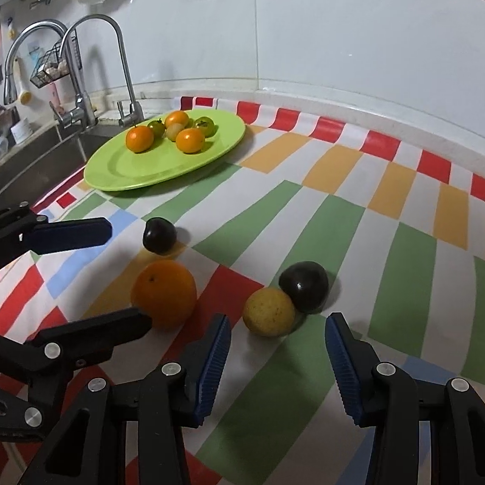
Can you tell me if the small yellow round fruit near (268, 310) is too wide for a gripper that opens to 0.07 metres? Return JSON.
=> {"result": false}
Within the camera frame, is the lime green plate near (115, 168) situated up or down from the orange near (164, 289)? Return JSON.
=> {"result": "up"}
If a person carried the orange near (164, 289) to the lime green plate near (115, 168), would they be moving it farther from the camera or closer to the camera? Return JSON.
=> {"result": "farther"}
